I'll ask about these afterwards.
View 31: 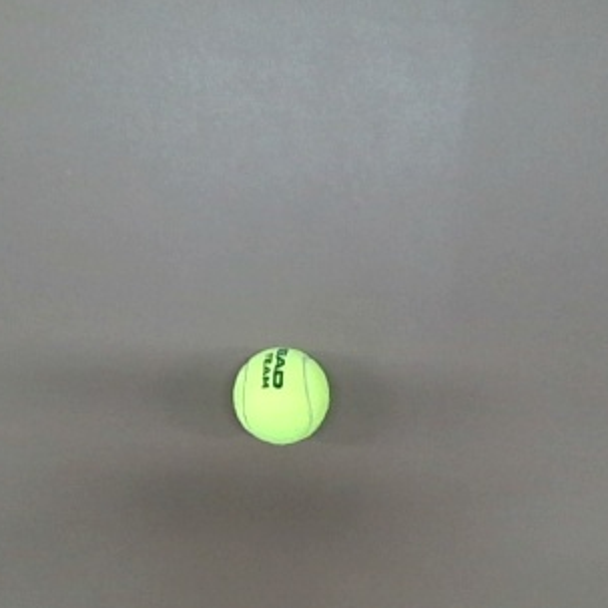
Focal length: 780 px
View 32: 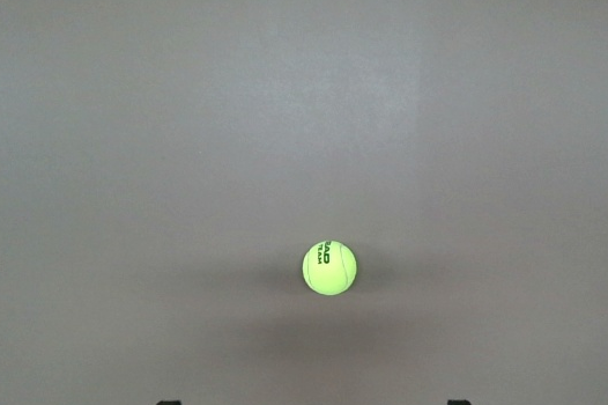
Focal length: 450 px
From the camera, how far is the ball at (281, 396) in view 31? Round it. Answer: Maybe 50 cm.
